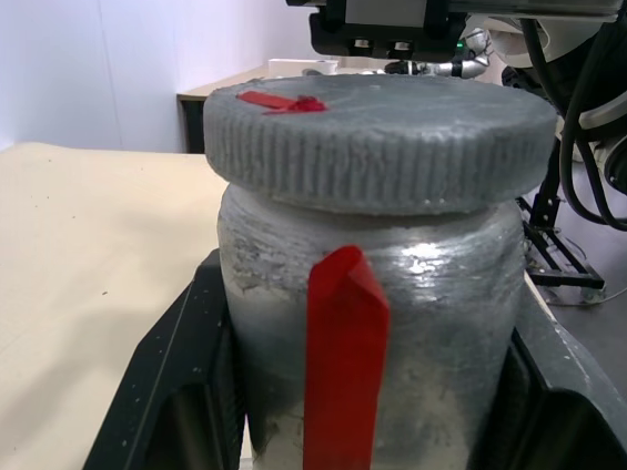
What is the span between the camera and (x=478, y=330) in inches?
2.30

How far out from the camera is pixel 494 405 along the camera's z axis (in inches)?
2.61

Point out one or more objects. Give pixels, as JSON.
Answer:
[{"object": "jar", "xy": [365, 336]}]

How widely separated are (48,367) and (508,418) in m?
0.31

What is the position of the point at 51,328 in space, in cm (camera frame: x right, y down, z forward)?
(-19.5, 7.0, 32.4)

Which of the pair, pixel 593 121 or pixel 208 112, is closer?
pixel 208 112

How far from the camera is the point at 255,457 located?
75 mm

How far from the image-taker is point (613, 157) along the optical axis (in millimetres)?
253

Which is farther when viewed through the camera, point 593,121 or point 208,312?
point 593,121

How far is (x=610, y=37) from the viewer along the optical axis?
0.20m

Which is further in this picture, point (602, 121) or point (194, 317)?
point (602, 121)

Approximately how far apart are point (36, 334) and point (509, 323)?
34.9 cm

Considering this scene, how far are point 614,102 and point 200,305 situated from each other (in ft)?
0.84

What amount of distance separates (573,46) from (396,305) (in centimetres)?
22.3

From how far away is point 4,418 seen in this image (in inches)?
10.01

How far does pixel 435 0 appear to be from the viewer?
0.263ft

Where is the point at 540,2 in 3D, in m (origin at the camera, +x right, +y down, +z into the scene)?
(0.040, -0.041, 0.076)

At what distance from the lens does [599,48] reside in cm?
19.7
